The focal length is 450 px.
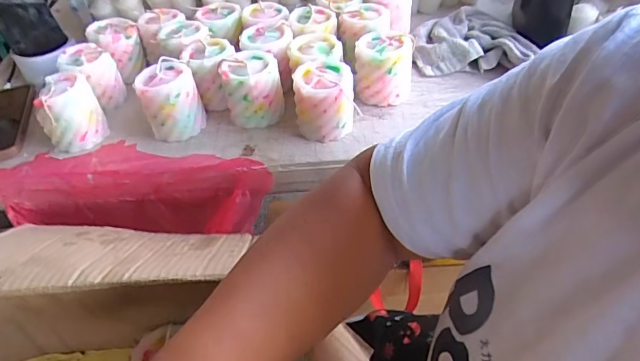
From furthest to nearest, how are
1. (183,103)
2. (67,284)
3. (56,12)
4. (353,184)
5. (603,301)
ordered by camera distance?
(56,12) > (183,103) > (67,284) > (353,184) > (603,301)

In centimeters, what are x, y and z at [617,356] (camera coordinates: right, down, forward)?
(12.1, 7.1, 18.8)

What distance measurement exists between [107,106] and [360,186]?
424 millimetres

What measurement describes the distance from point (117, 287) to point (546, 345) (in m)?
0.311

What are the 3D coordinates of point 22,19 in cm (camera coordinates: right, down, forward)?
(-42.9, -23.1, 63.1)

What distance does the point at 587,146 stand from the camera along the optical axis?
0.210 metres

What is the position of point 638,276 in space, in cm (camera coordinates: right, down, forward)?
(12.8, 3.8, 18.5)

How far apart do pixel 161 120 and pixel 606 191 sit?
0.467 meters

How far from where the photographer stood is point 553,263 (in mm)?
221

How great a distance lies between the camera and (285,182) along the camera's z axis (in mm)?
525

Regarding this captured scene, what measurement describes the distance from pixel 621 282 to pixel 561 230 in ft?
0.121

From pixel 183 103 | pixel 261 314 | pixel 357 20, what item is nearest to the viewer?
pixel 261 314

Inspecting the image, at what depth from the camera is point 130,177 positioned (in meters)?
0.522

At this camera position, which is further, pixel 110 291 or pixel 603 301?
pixel 110 291

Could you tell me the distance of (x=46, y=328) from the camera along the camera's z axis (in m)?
0.419

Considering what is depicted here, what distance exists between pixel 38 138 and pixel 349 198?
1.507 feet

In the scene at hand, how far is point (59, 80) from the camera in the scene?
53.3 centimetres

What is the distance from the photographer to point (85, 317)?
0.410m

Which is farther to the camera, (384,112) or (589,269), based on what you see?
(384,112)

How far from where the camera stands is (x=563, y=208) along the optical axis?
0.223 meters

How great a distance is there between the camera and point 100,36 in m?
0.601

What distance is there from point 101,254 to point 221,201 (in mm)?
149

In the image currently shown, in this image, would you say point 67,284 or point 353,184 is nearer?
point 353,184
